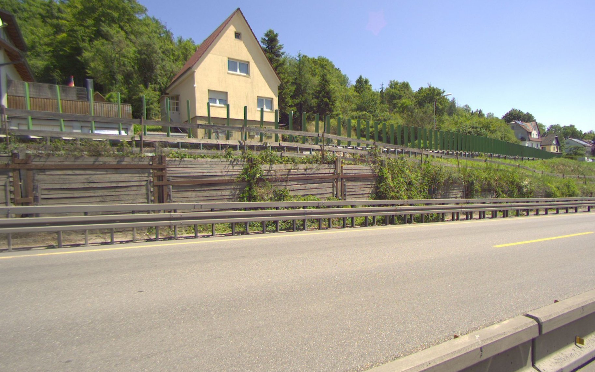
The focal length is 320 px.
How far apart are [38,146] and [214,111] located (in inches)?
711

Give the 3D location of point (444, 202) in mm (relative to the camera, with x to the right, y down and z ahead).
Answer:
(7482, 802, 16125)

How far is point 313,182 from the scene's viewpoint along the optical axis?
470 inches

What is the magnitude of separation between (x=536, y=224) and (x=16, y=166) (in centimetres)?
1637

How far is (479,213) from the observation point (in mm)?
15450

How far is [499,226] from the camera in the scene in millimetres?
11101

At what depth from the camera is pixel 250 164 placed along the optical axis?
10.8 metres

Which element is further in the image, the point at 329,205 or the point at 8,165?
the point at 329,205

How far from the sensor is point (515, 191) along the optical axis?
1952 centimetres

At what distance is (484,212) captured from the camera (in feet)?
55.7

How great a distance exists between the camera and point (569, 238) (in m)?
8.81

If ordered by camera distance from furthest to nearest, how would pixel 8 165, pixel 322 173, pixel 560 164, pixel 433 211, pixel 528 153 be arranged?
1. pixel 528 153
2. pixel 560 164
3. pixel 433 211
4. pixel 322 173
5. pixel 8 165

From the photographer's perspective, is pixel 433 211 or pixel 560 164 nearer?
pixel 433 211

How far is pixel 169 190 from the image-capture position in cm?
948

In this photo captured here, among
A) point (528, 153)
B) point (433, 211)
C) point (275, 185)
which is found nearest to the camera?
point (275, 185)

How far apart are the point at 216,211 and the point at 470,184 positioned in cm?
1403

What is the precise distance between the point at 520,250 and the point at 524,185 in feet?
50.5

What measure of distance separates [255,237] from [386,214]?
6255 mm

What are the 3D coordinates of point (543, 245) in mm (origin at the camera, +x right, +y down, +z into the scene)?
(6239, 1439, 8024)

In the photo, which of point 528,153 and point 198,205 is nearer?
point 198,205

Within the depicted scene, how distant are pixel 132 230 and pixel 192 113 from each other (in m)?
18.0

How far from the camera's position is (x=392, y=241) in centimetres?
809

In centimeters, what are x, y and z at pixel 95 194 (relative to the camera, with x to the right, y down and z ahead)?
(-534, 21, 865)
